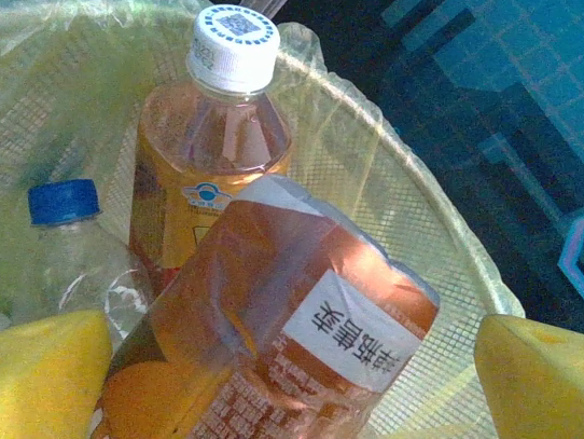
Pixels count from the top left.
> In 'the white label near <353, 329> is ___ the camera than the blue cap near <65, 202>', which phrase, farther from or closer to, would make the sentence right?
closer to
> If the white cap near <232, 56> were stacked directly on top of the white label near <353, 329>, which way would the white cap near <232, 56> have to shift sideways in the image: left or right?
right
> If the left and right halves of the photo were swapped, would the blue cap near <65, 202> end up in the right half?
yes
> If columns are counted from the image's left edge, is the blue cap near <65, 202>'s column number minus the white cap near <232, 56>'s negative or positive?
negative
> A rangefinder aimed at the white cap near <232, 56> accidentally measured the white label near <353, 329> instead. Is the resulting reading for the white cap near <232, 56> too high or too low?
too low
